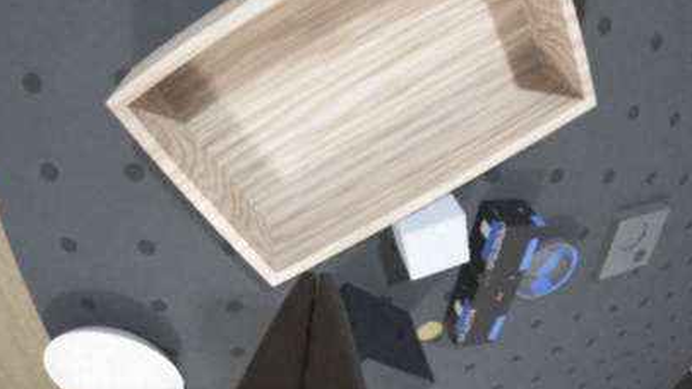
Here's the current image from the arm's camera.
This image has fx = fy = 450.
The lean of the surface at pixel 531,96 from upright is 0°.
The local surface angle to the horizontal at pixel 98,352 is 0°.
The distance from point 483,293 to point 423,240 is 4 inches.
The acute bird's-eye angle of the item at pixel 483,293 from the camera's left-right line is 85°.
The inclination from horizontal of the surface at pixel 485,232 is 90°.
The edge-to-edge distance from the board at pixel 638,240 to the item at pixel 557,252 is 2 inches.
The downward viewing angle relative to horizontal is 55°.
